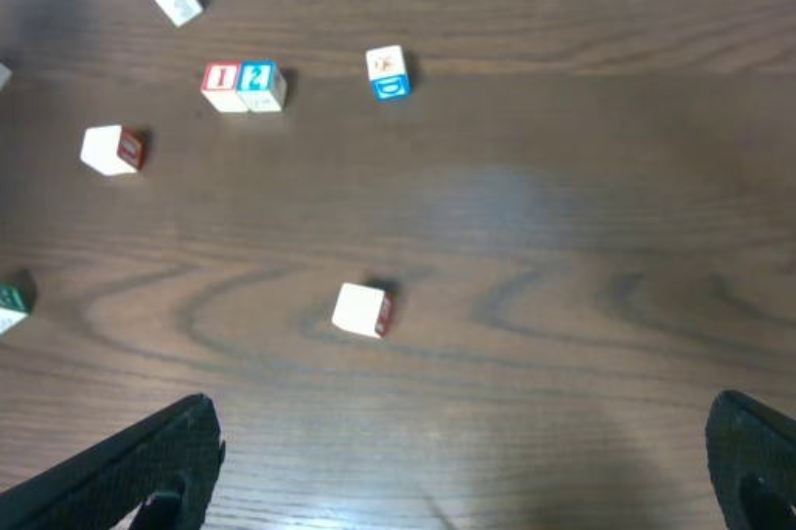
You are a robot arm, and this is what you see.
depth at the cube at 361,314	35 cm
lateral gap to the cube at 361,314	7 cm to the left
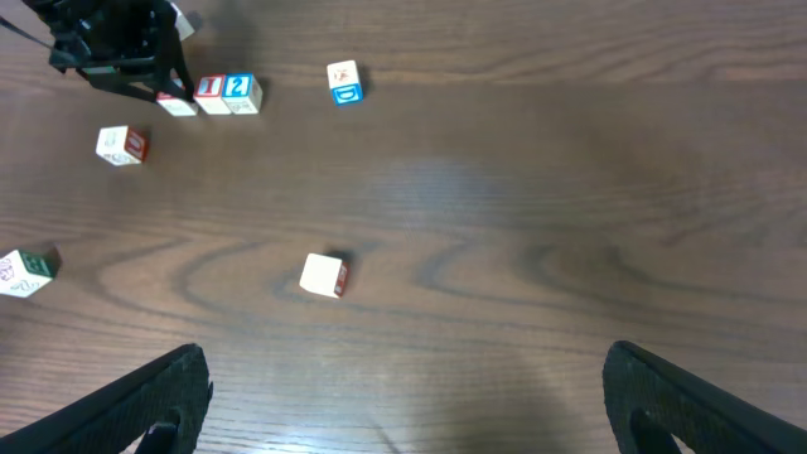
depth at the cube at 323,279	35 cm
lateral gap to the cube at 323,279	7 cm to the left
